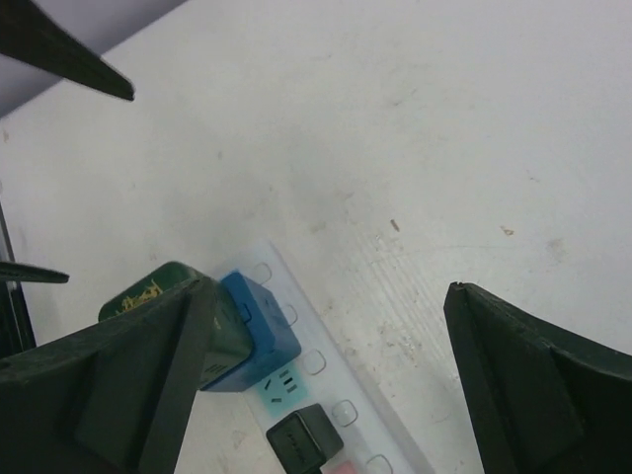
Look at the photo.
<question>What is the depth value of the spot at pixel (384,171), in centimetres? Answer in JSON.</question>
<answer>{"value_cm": 38.9}</answer>
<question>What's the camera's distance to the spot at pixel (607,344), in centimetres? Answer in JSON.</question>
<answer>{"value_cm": 29.9}</answer>
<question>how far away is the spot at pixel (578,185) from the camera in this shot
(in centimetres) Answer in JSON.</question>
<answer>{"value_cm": 34.1}</answer>
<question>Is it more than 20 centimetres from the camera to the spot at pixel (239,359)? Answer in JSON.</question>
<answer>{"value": true}</answer>
